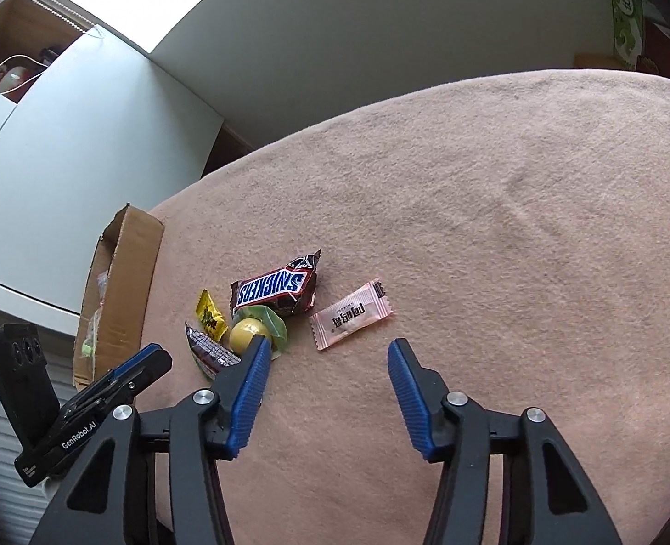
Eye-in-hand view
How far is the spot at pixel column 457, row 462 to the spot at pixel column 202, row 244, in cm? 27.5 cm
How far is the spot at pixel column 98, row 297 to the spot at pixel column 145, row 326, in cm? 17.5 cm
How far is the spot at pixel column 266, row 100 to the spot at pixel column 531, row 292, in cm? 75.0 cm
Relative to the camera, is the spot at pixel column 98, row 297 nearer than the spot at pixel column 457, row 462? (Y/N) N
